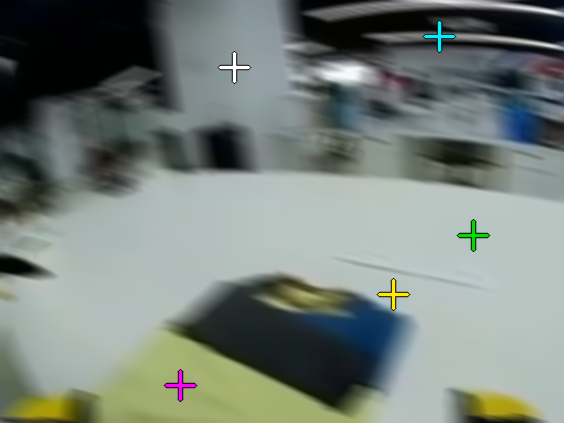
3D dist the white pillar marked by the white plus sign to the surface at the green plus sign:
108.8 inches
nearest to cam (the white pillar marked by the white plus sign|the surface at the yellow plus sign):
The surface at the yellow plus sign
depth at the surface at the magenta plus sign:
14.8 inches
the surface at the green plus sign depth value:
26.6 inches
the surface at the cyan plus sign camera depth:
214.9 inches
